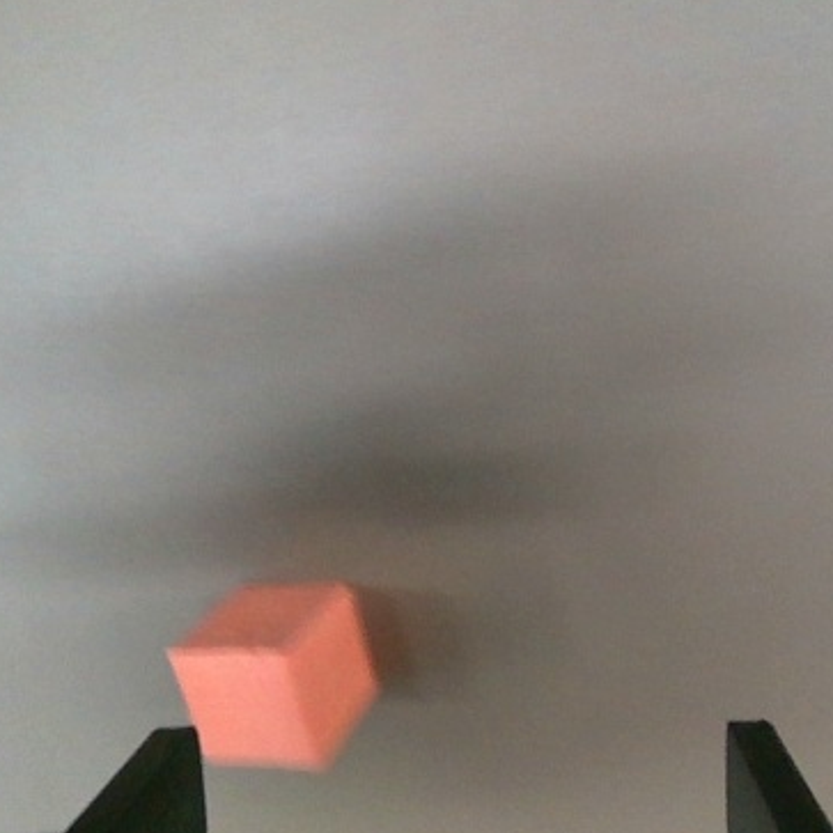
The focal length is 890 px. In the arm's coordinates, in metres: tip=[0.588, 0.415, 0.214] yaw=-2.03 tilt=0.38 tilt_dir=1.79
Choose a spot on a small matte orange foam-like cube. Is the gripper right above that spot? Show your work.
Small matte orange foam-like cube: pixel (276, 678)
Spot straight below the gripper: (653, 382)
Gap right in the picture ≈ -0.140 m
Gap up in the picture ≈ -0.117 m
Picture right, in the arm's axes = (cos(yaw), sin(yaw)) = (cos(-2.03), sin(-2.03)) = (-0.443, -0.896)
Picture up, in the arm's axes = (-sin(yaw), cos(yaw)) = (0.896, -0.443)
Move = gap right * picture right + gap up * picture up = -0.140 * (-0.443, -0.896) + (-0.117) * (0.896, -0.443) = (-0.043, 0.177) m
Target = tip + move = (0.588, 0.415) + (-0.043, 0.177) = (0.545, 0.592) m
Length of the move = sqrt((-0.043)^2 + 0.177^2) = 0.182 m
Lined up (within 0.02 m)? 0.182 >= 0.02, so no
